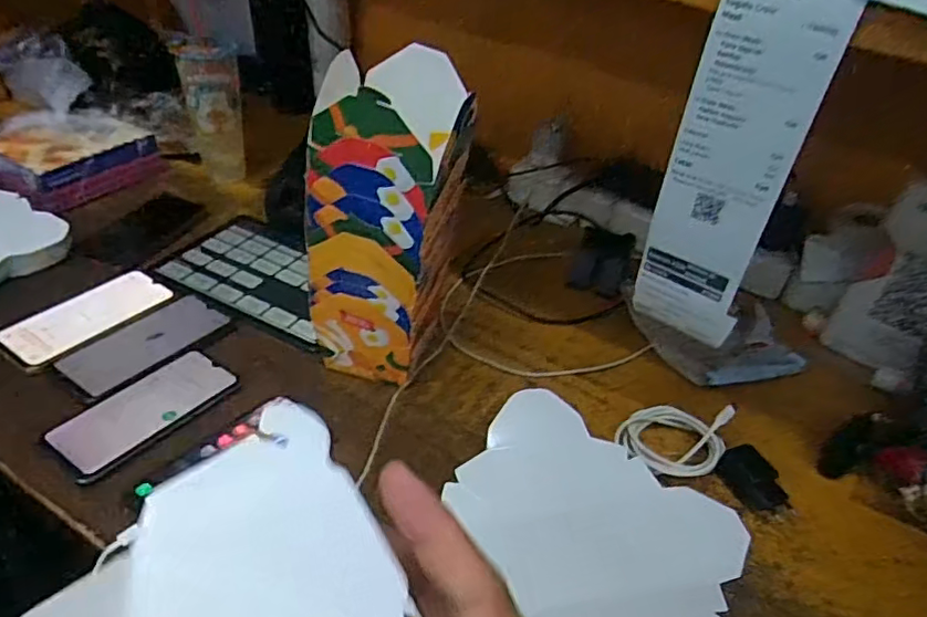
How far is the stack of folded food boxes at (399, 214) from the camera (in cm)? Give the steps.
Edges: (414, 43), (366, 380)
True span across the line of sight ≈ 30.5 cm
Apparent span = √((414 - 366)² + (380 - 43)²) = 340 px
Focal length ≈ 650 px
Distance from the camera = focal length × true span / apparent span = 650 × 30.5 / 340 = 58.3 cm
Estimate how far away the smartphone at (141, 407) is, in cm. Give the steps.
Edges: (64, 461), (221, 366)
True span across the line of sight ≈ 17.0 cm
Apparent span = √((221 - 64)² + (461 - 366)²) = 184 px
Distance from the camera = focal length × true span / apparent span = 650 × 17.0 / 184 = 60.1 cm
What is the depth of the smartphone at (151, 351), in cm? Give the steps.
Edges: (72, 384), (216, 309)
True span across the line of sight ≈ 16.6 cm
Apparent span = √((216 - 72)² + (384 - 309)²) = 162 px
Distance from the camera = focal length × true span / apparent span = 650 × 16.6 / 162 = 66.6 cm
